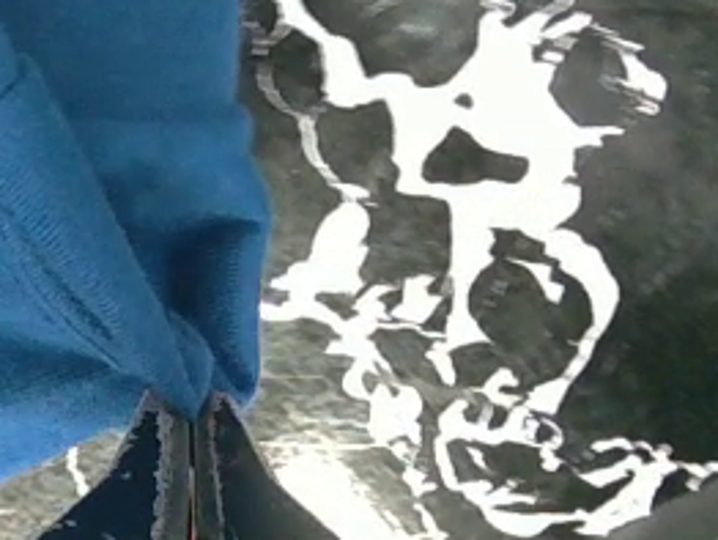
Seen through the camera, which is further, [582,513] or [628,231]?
[582,513]

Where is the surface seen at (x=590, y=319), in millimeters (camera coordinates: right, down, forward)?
(39, 8, 191)

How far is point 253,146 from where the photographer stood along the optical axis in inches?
6.39

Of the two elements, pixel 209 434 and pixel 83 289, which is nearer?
pixel 209 434

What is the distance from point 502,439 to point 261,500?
0.351ft

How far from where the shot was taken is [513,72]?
0.16 metres

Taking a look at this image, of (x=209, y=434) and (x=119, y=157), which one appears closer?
(x=209, y=434)

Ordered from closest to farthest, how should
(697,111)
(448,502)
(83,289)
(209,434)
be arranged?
(209,434), (83,289), (697,111), (448,502)

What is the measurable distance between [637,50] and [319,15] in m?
0.05

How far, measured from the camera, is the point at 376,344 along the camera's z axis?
7.33 inches

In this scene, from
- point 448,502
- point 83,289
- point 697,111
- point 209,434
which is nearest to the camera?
point 209,434

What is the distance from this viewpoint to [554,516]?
0.707 feet

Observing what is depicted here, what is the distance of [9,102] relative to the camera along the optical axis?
13.7cm

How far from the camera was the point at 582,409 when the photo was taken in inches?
7.94

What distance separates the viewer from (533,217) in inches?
6.99

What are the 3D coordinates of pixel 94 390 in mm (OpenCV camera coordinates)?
(-39, 18, 153)

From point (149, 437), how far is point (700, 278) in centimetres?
10.7

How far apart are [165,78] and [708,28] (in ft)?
0.26

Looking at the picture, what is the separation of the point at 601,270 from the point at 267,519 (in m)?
0.10

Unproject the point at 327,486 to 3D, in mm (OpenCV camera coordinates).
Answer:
(-6, 41, 203)

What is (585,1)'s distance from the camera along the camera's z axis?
15.9 cm

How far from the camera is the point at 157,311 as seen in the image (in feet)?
0.49
